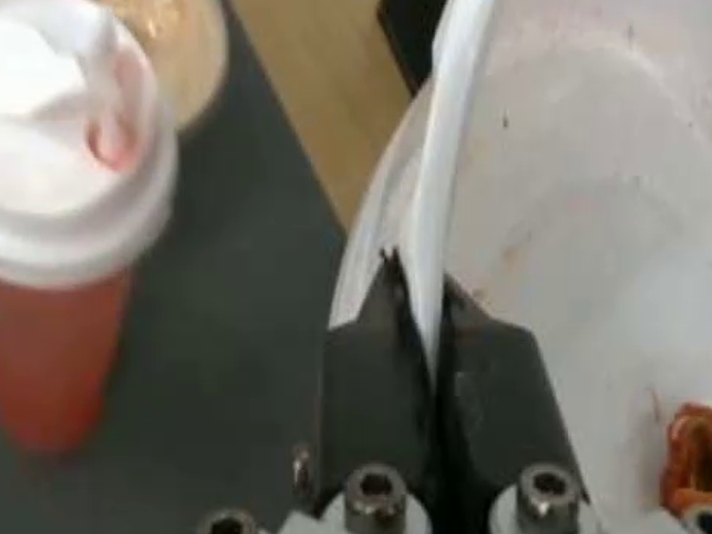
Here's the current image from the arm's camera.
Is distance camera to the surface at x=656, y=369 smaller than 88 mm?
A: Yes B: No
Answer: B: No
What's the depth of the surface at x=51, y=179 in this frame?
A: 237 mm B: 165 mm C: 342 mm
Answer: A: 237 mm
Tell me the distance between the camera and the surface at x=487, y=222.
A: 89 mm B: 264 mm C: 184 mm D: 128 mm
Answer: C: 184 mm
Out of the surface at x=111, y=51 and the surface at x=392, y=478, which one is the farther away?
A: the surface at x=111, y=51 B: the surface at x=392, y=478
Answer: A: the surface at x=111, y=51
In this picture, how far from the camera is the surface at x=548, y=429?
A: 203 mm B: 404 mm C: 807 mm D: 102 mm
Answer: D: 102 mm
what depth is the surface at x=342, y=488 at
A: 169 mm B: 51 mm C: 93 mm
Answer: C: 93 mm
